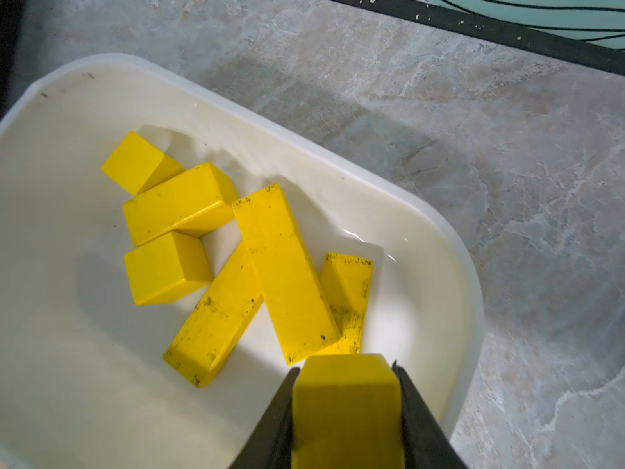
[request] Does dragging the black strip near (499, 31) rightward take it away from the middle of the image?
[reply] yes
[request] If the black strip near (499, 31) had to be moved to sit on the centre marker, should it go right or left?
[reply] left
